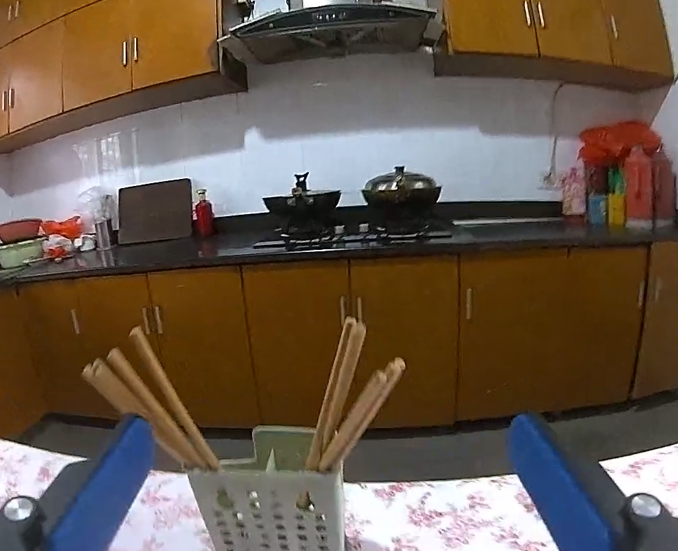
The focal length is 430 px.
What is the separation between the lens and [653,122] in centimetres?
164.4

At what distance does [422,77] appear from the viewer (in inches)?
72.63

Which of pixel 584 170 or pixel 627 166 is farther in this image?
pixel 584 170

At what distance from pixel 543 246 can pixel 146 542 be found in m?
1.449

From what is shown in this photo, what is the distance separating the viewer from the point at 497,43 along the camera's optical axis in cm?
144.8

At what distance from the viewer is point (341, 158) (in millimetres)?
1946

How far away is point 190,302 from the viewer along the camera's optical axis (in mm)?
1532

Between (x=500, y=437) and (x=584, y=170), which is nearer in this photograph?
(x=500, y=437)

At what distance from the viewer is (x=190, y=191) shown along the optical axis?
6.530 feet

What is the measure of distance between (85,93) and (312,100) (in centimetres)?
106.5

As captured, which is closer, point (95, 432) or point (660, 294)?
point (660, 294)

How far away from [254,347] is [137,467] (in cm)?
149.6

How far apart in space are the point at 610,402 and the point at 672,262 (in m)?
0.643

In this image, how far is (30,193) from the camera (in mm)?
2093

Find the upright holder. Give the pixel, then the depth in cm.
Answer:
(275, 525), 32.8 cm

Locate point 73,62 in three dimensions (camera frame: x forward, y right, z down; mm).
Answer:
(1553, -1227, -1016)

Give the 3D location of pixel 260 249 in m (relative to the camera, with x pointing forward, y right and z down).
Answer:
(1.546, -0.285, -0.095)

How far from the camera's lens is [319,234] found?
64.89 inches
